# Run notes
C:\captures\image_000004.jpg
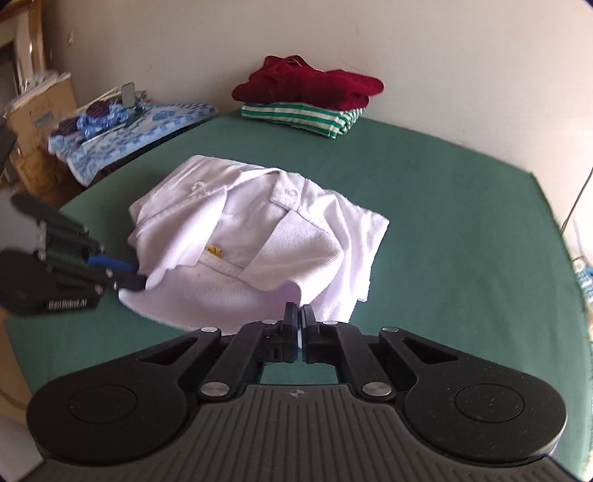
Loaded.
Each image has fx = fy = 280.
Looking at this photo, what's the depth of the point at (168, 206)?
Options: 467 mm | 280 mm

280 mm

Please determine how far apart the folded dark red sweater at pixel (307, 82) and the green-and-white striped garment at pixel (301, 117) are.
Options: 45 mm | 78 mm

78 mm

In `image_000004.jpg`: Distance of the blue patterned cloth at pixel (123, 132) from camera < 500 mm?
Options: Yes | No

No

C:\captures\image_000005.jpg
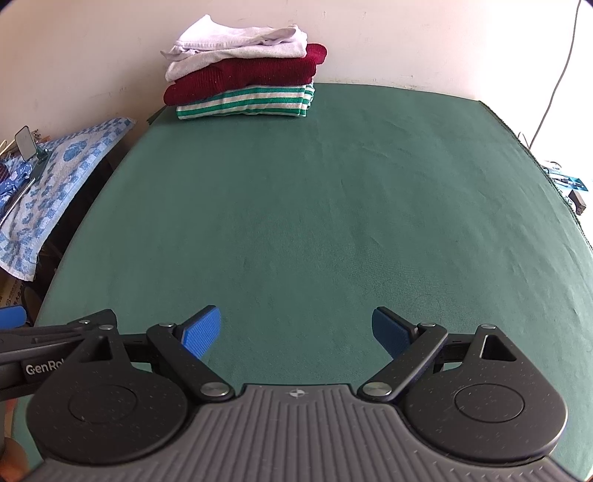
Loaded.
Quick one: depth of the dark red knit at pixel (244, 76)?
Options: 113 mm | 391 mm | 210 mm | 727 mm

391 mm

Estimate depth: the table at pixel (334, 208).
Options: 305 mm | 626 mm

305 mm

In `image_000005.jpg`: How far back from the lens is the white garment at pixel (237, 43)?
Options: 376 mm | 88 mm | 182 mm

376 mm

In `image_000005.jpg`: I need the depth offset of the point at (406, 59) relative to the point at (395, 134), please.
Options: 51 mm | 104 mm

104 mm

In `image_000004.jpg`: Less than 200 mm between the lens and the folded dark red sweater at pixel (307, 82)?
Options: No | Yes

No

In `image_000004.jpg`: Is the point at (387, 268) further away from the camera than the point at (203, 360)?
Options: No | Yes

Yes

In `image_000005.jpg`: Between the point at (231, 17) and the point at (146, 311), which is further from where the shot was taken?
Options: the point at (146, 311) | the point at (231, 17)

the point at (231, 17)

